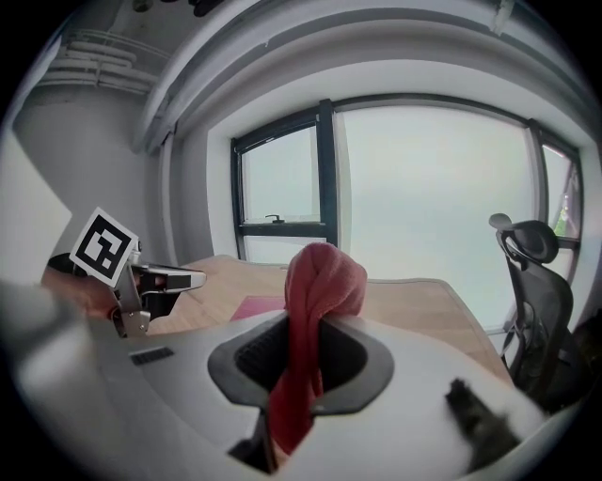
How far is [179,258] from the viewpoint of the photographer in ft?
4.315

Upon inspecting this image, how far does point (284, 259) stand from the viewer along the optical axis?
47.36 inches

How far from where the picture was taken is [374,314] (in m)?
0.337

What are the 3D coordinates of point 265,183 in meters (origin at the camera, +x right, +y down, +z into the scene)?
(-0.334, -0.491, 1.165)

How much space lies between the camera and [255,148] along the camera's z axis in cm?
112.9

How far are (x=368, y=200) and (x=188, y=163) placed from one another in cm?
169.6

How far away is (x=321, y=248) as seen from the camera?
103 millimetres

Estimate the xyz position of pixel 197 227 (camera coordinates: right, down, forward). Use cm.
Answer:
(-102.7, -11.9, 117.6)

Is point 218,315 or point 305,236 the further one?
point 305,236

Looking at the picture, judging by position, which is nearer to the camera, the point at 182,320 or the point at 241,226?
the point at 182,320

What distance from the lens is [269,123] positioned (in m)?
0.967

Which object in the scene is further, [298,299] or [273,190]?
[273,190]

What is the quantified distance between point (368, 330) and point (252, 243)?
138.5 centimetres

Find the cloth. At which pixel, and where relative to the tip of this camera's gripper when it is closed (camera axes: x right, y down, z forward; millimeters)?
(320, 283), offset (18, -23, -10)

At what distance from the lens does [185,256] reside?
55.53 inches

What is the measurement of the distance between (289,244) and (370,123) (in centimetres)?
106.3

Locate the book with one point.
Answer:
(259,308)

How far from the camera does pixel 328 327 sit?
8.1 centimetres

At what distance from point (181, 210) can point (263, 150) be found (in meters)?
1.156
